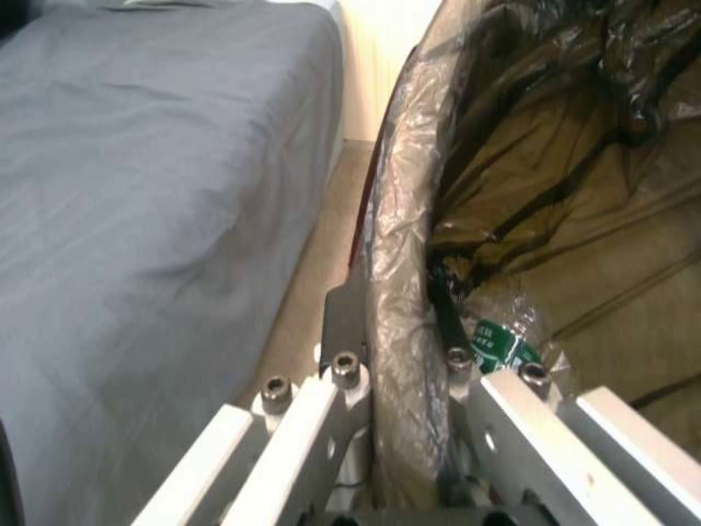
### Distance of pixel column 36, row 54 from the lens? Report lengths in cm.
67.8 cm

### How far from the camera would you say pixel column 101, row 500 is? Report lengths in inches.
11.1 in

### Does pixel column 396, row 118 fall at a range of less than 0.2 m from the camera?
yes

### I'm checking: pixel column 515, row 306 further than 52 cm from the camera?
no

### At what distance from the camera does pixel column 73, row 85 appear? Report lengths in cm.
57.4 cm

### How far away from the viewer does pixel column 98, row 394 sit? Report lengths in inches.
11.2 in

